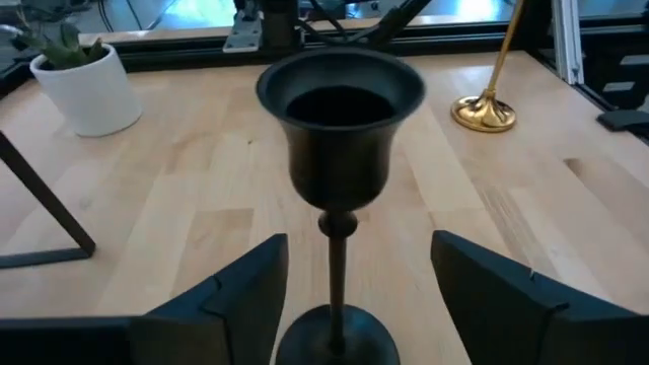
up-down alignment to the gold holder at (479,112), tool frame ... Up by 0.011 m
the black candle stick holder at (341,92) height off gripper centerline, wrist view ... Up by 0.050 m
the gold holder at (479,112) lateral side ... Right
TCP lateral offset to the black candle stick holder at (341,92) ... Left by 0.007 m
